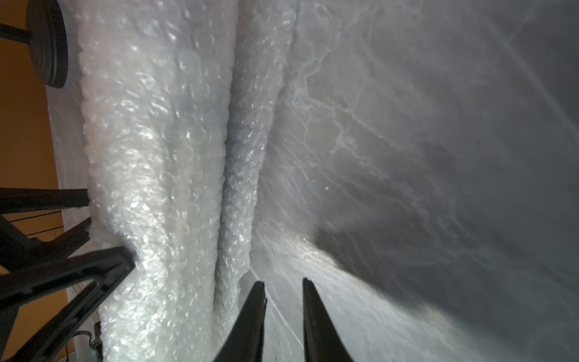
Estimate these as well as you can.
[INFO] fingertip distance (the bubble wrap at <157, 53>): 11 cm.
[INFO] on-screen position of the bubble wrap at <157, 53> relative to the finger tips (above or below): Above.
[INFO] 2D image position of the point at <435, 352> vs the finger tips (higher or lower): Lower.
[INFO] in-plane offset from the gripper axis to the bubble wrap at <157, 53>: Left 5 cm; up 9 cm.
